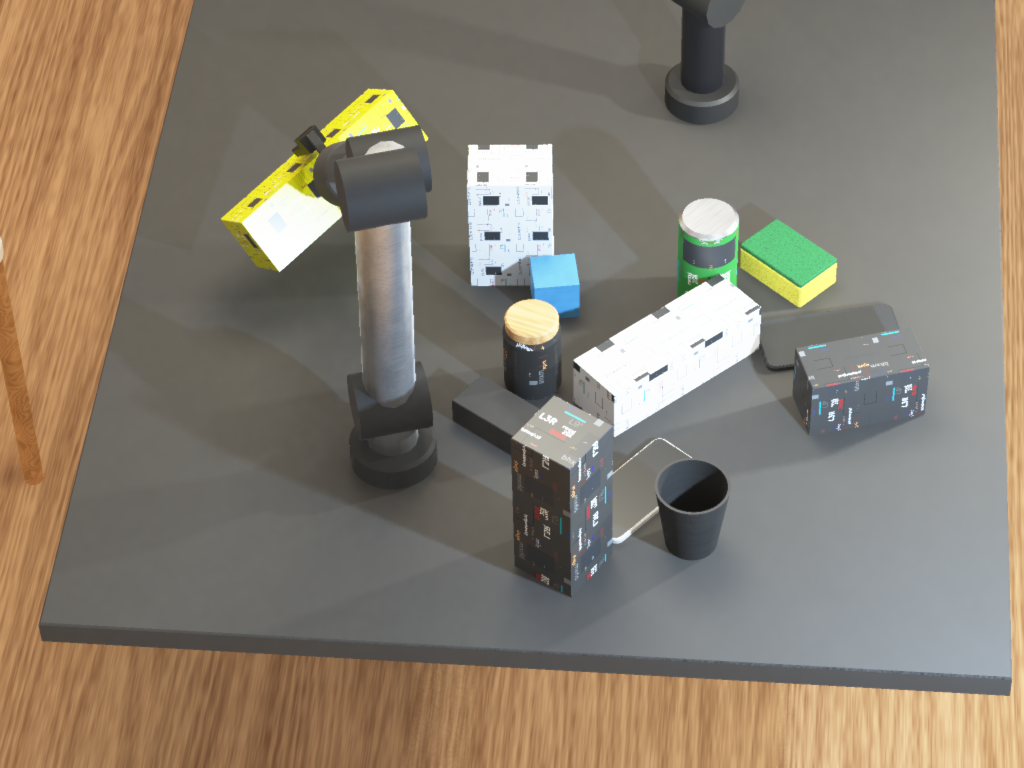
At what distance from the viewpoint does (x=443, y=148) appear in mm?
3743

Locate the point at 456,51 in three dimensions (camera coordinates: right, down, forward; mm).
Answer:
(-68, -405, 3865)

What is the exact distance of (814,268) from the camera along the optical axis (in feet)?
11.600

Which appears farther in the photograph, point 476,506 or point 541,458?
point 476,506

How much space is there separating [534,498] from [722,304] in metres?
0.395

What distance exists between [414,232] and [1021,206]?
1.474 meters

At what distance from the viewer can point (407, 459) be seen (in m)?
3.351

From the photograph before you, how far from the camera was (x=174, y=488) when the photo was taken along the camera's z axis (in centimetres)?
337.6

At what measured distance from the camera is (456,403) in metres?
3.410

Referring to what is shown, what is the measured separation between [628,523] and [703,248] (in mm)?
340

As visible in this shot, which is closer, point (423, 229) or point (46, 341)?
point (423, 229)

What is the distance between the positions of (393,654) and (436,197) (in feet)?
2.190

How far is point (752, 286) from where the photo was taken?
140.58 inches

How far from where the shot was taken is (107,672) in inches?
166.37

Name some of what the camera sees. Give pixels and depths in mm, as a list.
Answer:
- block [556, 283]: 3509 mm
- box [562, 495]: 3154 mm

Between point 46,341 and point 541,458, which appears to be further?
point 46,341

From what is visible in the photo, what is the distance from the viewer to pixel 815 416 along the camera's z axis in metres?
3.388

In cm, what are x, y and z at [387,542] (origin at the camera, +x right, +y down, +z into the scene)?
(-13.0, 16.6, 331.7)
